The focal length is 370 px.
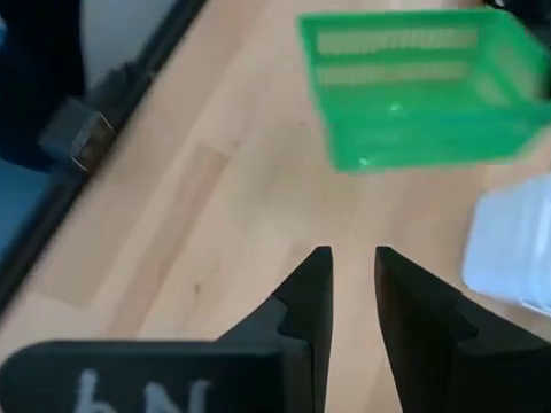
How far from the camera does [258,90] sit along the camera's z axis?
0.398m

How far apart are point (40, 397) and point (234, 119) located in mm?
367

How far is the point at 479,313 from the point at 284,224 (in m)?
0.322

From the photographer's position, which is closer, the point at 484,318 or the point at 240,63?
the point at 484,318

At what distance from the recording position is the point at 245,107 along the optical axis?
0.392m

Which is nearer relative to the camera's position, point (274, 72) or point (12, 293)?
point (12, 293)

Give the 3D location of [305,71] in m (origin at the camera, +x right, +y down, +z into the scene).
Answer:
(0.035, -0.151, 0.413)

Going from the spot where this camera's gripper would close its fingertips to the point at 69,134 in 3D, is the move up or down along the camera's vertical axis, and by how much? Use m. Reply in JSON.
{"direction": "up", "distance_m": 0.073}

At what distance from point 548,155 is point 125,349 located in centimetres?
60.4

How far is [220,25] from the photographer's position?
1.306 ft

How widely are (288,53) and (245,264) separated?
235mm

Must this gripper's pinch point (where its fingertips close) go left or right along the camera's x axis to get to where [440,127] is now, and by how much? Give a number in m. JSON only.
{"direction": "right", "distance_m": 0.075}

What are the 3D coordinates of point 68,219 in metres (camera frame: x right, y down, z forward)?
(-0.179, 0.012, 0.341)

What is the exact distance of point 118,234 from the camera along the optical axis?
349 millimetres

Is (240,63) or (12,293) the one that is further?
(240,63)

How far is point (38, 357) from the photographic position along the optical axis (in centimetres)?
3.6

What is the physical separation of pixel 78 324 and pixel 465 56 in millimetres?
381

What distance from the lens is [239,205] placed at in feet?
1.235

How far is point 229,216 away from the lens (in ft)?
1.223

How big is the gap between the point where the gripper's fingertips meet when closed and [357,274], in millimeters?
300

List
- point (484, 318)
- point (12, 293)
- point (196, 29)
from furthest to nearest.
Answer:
point (196, 29), point (12, 293), point (484, 318)

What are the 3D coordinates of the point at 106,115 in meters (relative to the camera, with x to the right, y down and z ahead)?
(-0.143, -0.078, 0.330)

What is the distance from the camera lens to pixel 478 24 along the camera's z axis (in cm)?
24.7

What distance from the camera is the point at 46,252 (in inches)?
13.16

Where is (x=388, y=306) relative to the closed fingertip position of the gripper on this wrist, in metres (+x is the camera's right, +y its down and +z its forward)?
(0.005, 0.005, -0.021)

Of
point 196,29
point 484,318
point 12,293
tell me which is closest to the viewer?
point 484,318

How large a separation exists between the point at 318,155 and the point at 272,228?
96 millimetres
